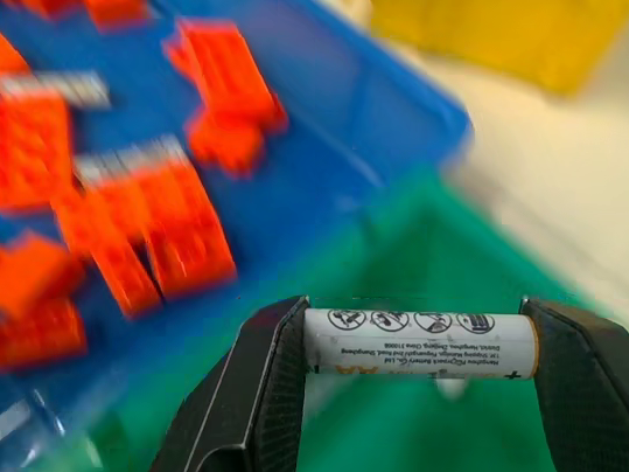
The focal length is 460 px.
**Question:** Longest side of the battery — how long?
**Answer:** roughly 1.8 inches

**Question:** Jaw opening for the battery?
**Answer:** roughly 0.5 inches

